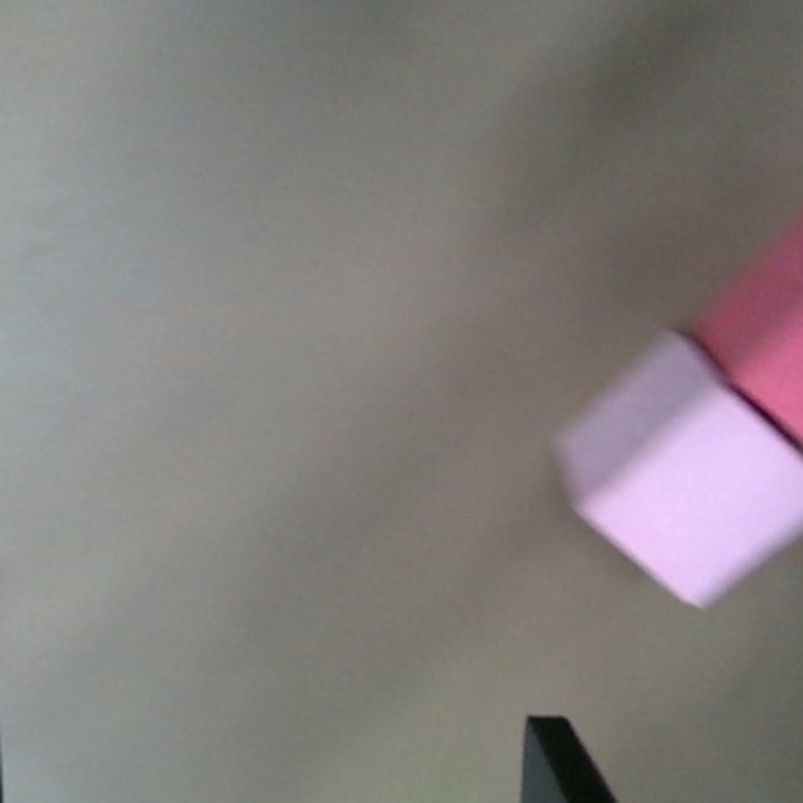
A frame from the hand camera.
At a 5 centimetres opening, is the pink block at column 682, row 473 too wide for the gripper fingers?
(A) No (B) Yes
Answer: (B) Yes
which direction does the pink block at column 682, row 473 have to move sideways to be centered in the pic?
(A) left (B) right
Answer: (A) left
